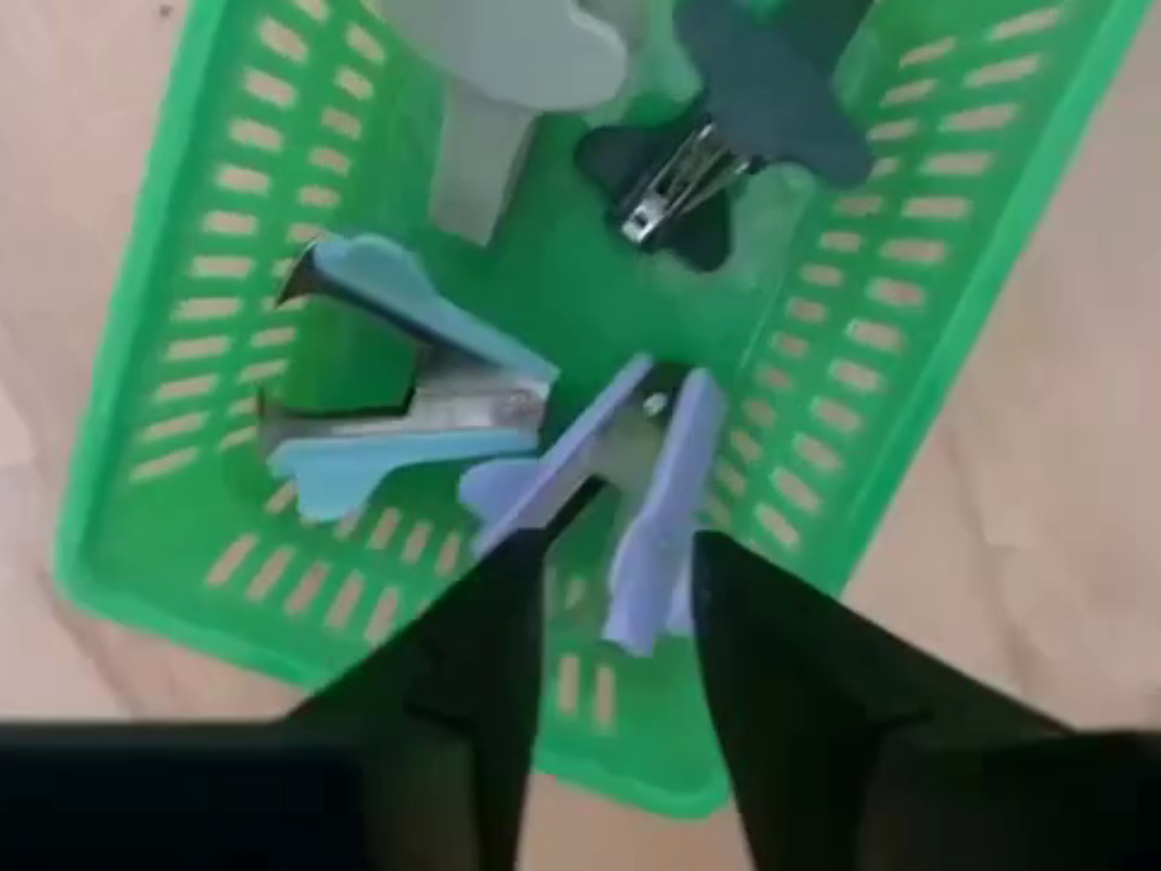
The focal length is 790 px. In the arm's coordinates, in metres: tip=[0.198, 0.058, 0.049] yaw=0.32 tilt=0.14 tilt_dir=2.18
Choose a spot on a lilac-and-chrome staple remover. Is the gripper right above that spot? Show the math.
Lilac-and-chrome staple remover: pixel (639, 439)
Going straight down, the gripper lands at: (617, 485)
Error right in the picture ~ 0.004 m
Error up in the picture ~ 0.008 m
Picture right, in the arm's axes = (cos(yaw), sin(yaw)) = (cos(0.32), sin(0.32)) = (0.949, 0.315)
Picture up, in the arm's axes = (-sin(yaw), cos(yaw)) = (-0.315, 0.949)
Move = error right * picture right + error up * picture up = 0.004 * (0.949, 0.315) + 0.008 * (-0.315, 0.949) = (0.001, 0.009) m
New position = tip + move = (0.198, 0.058) + (0.001, 0.009) = (0.199, 0.067) m
Distance to move = sqrt(0.001**2 + 0.009**2) = 0.009 m
Lined up (within 0.02 m)? 0.009 < 0.02, so yes
